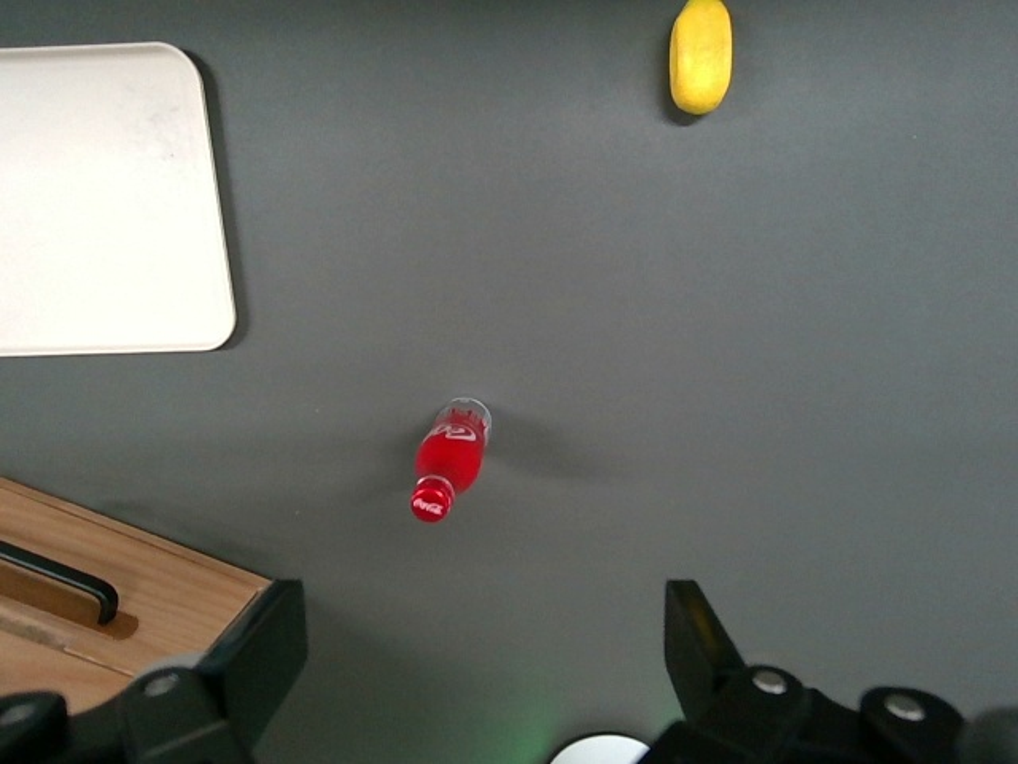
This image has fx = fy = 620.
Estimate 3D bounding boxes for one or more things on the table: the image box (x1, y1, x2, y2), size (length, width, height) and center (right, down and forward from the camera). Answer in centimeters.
red coca-cola bottle: [410, 398, 492, 522]; [4.9, 4.3, 18.2]; [-4.5, 5.1, 51.4] cm

